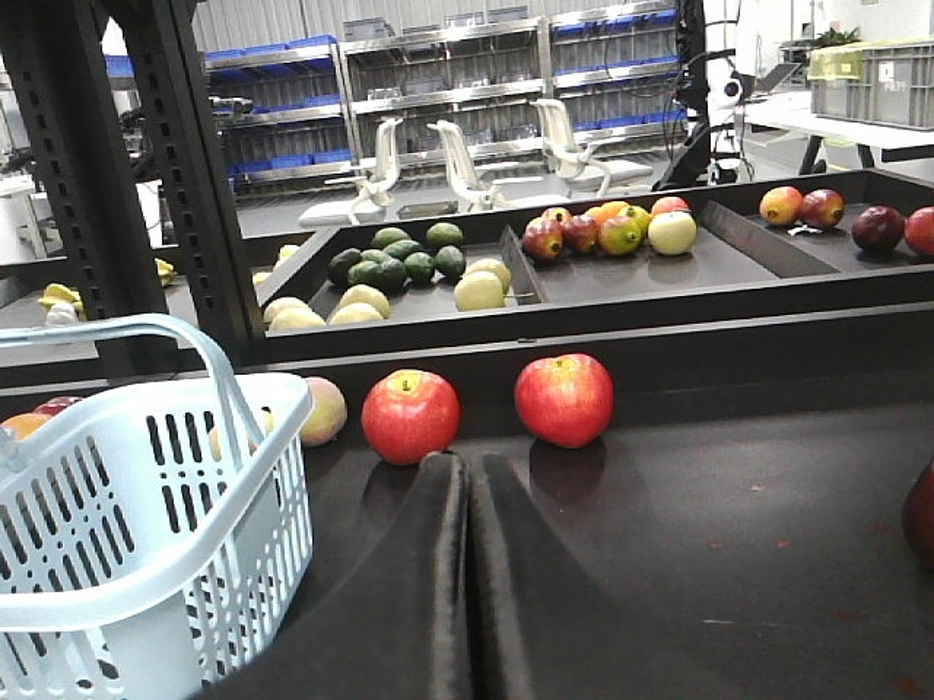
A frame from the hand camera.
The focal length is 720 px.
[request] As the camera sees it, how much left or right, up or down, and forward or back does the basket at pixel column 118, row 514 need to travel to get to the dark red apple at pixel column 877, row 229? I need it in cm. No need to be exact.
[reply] Right: 94 cm, up: 31 cm, forward: 54 cm
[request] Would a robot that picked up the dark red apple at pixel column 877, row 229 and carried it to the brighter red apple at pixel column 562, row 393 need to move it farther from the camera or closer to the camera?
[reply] Closer
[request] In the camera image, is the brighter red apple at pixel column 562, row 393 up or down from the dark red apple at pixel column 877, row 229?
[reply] Down
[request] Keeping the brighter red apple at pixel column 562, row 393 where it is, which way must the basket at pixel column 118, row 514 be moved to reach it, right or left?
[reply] Right
